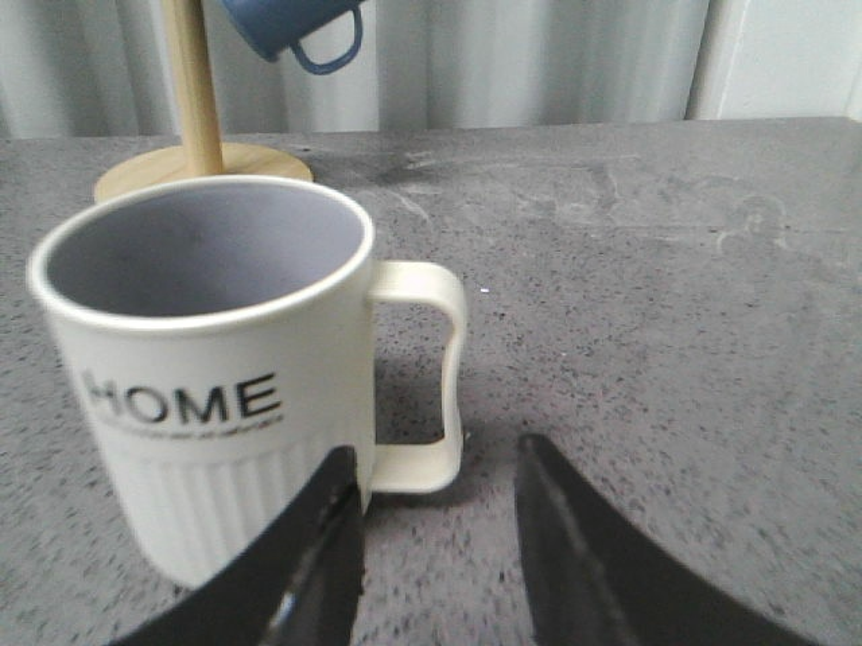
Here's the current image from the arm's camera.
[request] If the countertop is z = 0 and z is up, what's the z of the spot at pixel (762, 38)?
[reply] 6.6 centimetres
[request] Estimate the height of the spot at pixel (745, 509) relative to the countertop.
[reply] 0.0 centimetres
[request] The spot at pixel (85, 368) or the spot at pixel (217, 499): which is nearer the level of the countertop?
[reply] The spot at pixel (217, 499)
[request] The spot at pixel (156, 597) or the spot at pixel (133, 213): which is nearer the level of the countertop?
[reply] The spot at pixel (156, 597)
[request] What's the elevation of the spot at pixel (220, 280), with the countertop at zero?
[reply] 6.4 centimetres
